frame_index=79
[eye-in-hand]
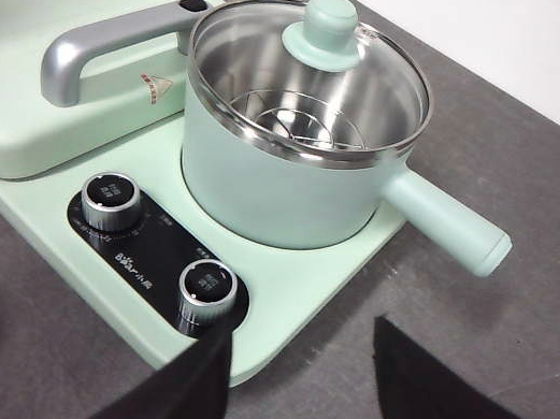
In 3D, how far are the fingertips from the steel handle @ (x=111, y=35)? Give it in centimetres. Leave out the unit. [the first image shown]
26.3
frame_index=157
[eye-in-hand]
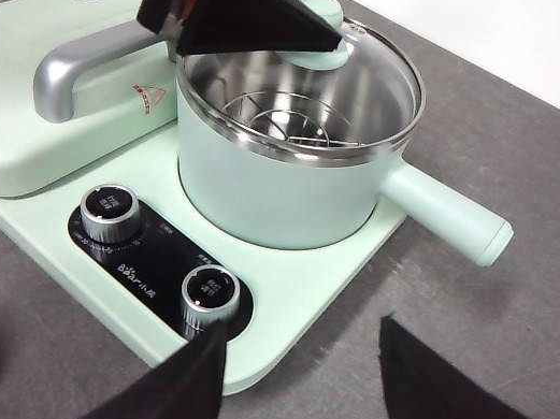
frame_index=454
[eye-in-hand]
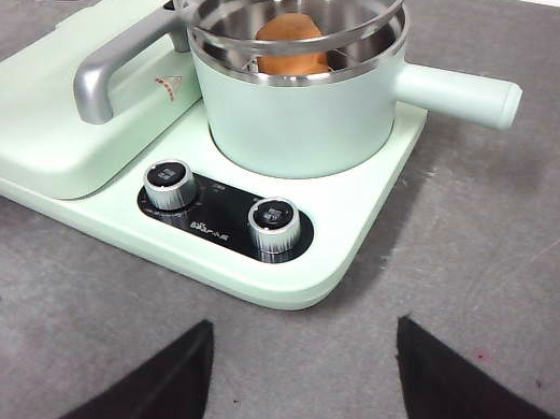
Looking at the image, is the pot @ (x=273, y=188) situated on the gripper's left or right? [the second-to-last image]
left
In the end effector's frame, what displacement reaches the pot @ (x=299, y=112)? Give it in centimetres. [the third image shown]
left: 0.2; up: 2.2; forward: 21.4
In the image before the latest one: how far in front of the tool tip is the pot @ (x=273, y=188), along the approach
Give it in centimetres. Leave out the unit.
16.3
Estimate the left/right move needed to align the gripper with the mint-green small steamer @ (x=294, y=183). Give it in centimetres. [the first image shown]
left: 0.5
